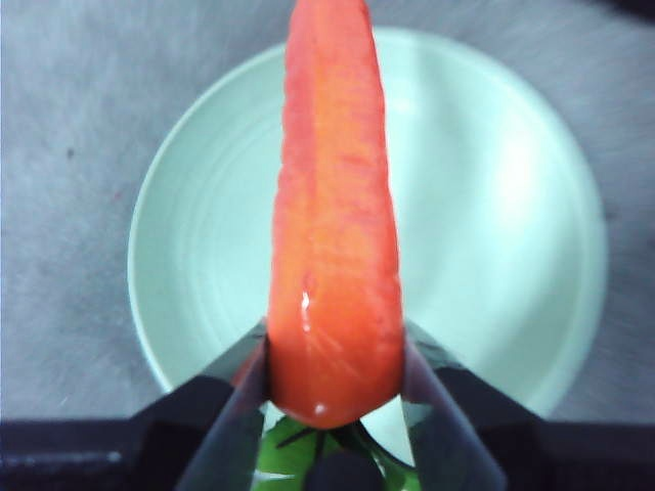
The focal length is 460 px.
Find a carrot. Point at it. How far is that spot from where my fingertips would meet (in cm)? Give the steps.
Where the fingertips would meet: pixel (335, 333), depth ≈ 13.4 cm
Carrot: pixel (335, 312), depth ≈ 11.0 cm
Forward = object depth − fingertip depth = 11.0 − 13.4 = -2.4 cm
Right of the fingertips ≈ 0.0 cm
Down from the fingertips ≈ -1.0 cm
Total distance = √(forward² + right² + down²) = √((-2.4)² + 0.0² + (-1.0)²) = 2.6 cm
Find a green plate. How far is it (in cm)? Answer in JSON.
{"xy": [501, 232], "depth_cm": 21.0}
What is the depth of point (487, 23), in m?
0.251
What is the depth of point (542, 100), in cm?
23.4
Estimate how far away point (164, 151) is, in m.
0.254
